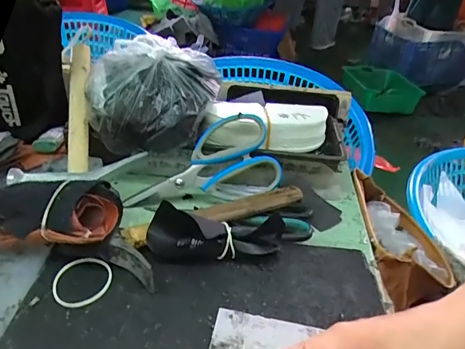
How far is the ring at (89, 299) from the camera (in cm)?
34.8
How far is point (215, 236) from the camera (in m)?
0.361
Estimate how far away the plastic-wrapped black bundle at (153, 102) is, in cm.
49.0
